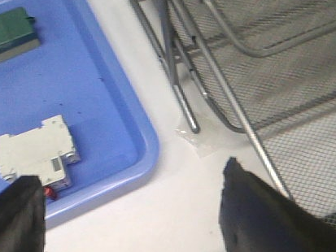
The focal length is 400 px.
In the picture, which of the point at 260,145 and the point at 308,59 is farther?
the point at 308,59

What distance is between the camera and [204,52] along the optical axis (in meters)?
0.324

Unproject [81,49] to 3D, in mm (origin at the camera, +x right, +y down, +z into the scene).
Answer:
(-103, -91, 467)

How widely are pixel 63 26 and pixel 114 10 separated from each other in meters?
0.068

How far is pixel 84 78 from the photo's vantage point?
453 mm

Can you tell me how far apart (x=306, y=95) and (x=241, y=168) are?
14.31 inches

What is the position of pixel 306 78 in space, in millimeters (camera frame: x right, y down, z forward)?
(152, -53, 455)

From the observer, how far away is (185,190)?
1.357ft

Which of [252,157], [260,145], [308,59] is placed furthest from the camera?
[308,59]

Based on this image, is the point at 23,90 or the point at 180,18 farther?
the point at 23,90

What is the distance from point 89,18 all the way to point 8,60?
0.110m

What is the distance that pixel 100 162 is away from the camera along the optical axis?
0.418 metres

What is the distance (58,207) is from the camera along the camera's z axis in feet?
1.225

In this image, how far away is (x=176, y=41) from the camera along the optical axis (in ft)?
1.282

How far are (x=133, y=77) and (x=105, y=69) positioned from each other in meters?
0.037

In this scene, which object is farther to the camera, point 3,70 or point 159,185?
point 3,70

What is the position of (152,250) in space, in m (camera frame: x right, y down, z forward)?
(-0.015, 0.119, 0.391)

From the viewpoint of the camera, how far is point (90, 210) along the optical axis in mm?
402

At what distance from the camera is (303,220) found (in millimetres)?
86

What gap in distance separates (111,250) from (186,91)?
18.9cm

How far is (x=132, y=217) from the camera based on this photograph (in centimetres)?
40.2

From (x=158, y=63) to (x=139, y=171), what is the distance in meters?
0.143

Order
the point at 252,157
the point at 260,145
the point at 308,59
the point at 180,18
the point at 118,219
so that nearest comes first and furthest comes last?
the point at 260,145 → the point at 180,18 → the point at 118,219 → the point at 252,157 → the point at 308,59
